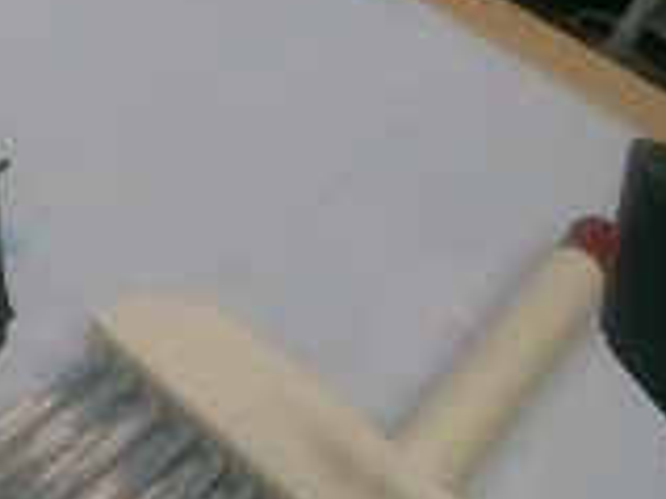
What is the distance between the surface at column 534, row 387 and the surface at column 136, row 324, measured point to point, in cm? -> 13.0 centimetres.
What is the distance between the surface at column 642, row 186 and the surface at column 425, row 496, measured point to point, in cm? -> 13.6 centimetres.
What is the distance between the surface at column 601, row 148 and the surface at column 240, row 337, measured point to point, in cm? -> 23.2 centimetres.
